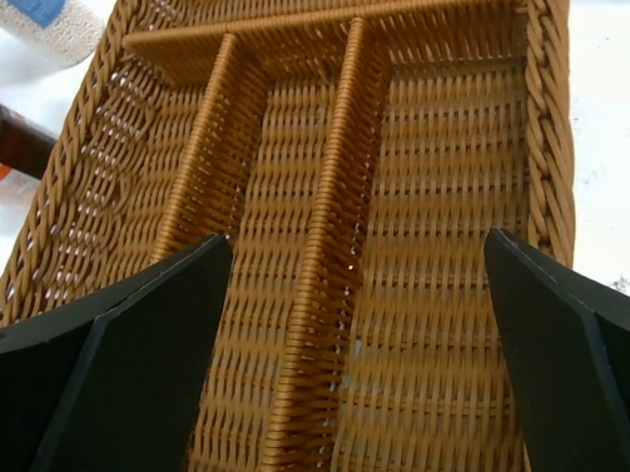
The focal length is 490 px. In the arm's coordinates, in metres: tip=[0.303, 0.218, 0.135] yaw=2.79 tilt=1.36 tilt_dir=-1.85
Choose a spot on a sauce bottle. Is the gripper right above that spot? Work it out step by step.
Sauce bottle: at (10, 149)
Going straight down, the gripper lands at: (438, 313)
Error right in the picture: about -0.260 m
Error up in the picture: about 0.112 m
Picture right, in the arm's axes = (cos(yaw), sin(yaw)) = (cos(2.79), sin(2.79)) = (-0.939, 0.344)
Picture up, in the arm's axes = (-sin(yaw), cos(yaw)) = (-0.344, -0.939)
Move = error right * picture right + error up * picture up = -0.260 * (-0.939, 0.344) + 0.112 * (-0.344, -0.939) = (0.206, -0.195) m
New position = tip + move = (0.303, 0.218) + (0.206, -0.195) = (0.509, 0.023) m
Distance to move = sqrt(0.206^2 + (-0.195)^2) = 0.284 m
Lined up (within 0.02 m)? 0.284 >= 0.02, so no
